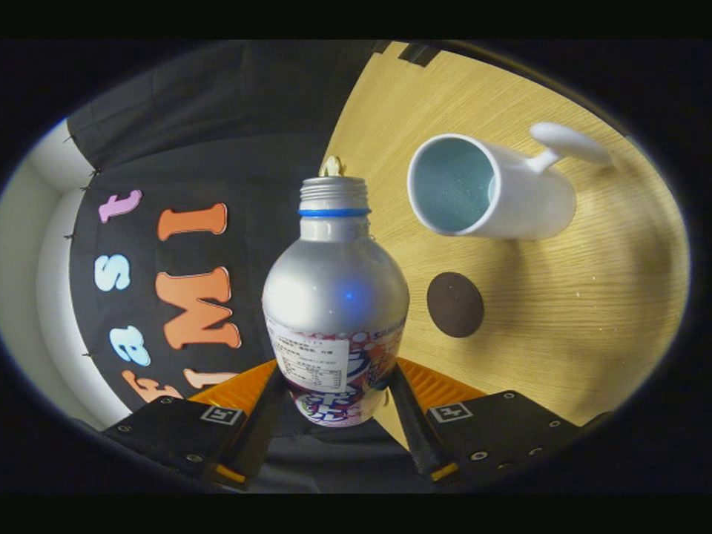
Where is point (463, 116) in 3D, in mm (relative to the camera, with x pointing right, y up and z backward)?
(96, 147, -152)

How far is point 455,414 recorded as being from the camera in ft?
0.223

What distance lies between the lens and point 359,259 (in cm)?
8.9

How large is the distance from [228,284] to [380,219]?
504 mm

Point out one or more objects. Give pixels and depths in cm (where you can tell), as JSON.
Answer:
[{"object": "silver bottle", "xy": [335, 289], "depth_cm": 8.3}, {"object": "wooden table", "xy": [561, 312]}, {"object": "dark brown round coaster", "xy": [455, 304], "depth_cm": 21.7}, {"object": "white mug", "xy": [490, 189]}]

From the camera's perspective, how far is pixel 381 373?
10.6 cm

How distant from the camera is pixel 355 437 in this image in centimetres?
63.1

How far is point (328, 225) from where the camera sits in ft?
0.292

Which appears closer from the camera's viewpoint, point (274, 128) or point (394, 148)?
point (394, 148)

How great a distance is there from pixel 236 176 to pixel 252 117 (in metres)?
0.232

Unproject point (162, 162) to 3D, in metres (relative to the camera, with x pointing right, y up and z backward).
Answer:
(-0.623, 0.418, -0.541)

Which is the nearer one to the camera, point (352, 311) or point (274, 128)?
point (352, 311)

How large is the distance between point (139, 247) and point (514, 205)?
84.2 cm

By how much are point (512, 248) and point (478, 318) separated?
78mm

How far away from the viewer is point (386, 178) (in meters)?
0.293

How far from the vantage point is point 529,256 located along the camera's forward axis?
13.8 centimetres

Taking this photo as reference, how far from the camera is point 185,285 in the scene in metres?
0.572

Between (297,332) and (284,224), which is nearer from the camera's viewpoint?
(297,332)
